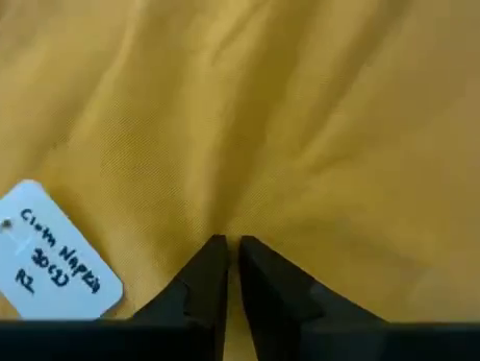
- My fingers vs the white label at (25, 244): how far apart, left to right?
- Just about 7 centimeters to the left.
